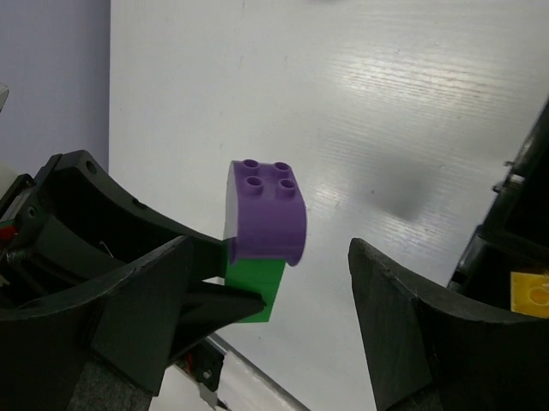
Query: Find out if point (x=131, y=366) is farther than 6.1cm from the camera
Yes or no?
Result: yes
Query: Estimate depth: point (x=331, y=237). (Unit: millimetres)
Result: about 342mm
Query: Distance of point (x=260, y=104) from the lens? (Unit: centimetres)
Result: about 37.2cm
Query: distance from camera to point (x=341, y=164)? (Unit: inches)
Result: about 12.7in
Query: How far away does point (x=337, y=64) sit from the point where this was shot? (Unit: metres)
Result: about 0.308m
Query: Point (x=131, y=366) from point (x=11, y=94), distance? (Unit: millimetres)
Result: about 598mm
